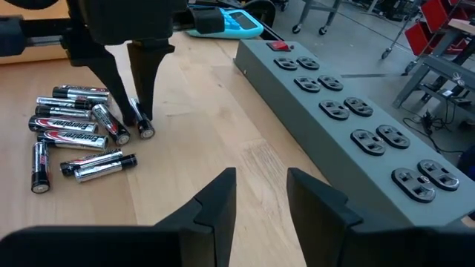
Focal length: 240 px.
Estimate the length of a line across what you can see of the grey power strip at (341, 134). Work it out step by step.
Actual span ~ 30.5 cm
Edge pixels: (237, 52), (452, 222)
Span in pixels = sqrt((452 - 237)**2 + (222 - 52)**2) = 274 px
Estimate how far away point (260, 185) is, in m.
0.213
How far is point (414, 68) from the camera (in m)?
2.838
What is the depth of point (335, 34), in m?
3.559
